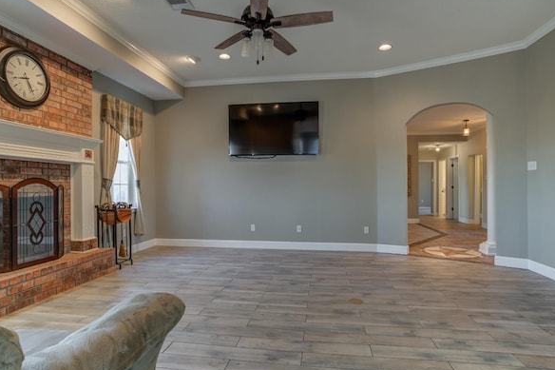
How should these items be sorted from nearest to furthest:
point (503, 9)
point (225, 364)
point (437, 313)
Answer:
point (225, 364) → point (437, 313) → point (503, 9)

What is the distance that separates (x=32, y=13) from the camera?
288 cm

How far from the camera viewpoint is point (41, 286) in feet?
9.99

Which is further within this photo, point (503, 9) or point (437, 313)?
point (503, 9)

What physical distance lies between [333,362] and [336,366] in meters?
0.04

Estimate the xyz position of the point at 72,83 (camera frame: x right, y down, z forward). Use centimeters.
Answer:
(-260, -129, 384)

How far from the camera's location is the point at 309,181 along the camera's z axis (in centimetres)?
543

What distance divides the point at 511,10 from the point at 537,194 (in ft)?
7.43

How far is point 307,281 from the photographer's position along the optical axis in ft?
12.2

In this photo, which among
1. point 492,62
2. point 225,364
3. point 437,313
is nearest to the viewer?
point 225,364

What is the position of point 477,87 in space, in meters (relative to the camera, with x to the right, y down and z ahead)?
(2.91, -1.41, 4.55)

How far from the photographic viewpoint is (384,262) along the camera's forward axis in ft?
15.0

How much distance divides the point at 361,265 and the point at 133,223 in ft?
12.4

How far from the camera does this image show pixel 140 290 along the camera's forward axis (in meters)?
3.37

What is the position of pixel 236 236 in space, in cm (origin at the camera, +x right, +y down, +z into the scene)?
(-76, 95, 560)

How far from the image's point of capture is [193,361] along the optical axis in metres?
2.02

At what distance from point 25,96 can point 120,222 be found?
6.21 ft

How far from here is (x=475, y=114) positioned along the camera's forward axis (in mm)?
7083

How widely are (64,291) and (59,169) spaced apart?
1.45 metres

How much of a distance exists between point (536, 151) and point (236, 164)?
4.39 metres

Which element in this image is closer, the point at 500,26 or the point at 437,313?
the point at 437,313

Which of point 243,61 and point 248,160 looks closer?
point 243,61

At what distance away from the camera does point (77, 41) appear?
340 cm
